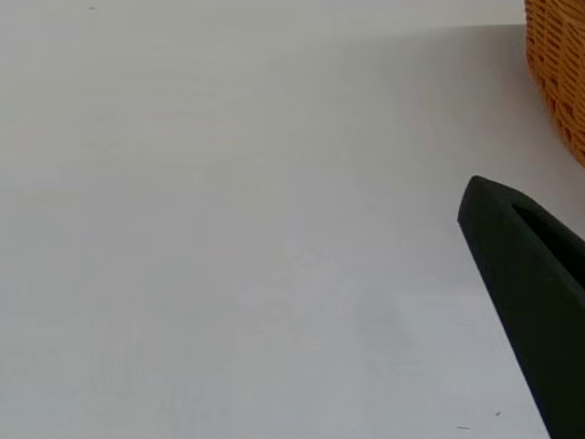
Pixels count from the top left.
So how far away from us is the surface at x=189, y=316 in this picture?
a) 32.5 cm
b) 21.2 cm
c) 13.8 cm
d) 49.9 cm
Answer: a
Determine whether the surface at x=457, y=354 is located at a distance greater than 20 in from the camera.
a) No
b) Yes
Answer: a
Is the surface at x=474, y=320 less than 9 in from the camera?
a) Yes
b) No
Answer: b
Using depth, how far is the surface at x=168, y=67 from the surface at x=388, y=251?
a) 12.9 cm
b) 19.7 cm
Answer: b
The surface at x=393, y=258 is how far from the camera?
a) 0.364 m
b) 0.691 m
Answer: a
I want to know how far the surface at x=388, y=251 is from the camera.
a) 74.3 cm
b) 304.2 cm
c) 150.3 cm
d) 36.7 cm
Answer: d
